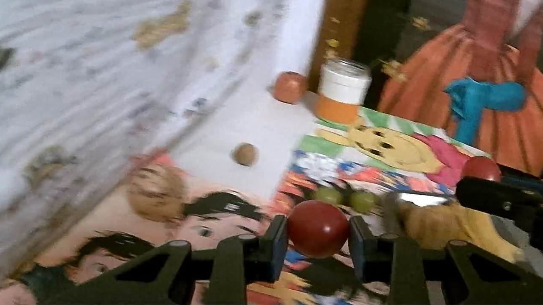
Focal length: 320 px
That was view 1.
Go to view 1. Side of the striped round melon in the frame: left.
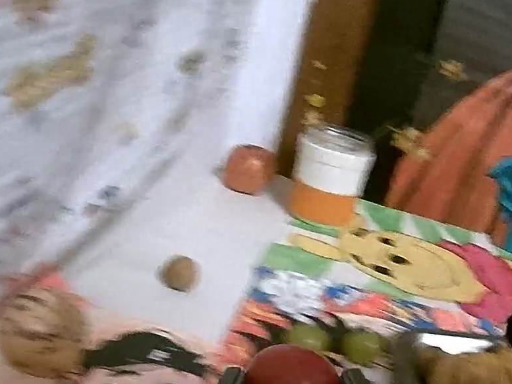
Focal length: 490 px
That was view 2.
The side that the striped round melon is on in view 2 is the left.
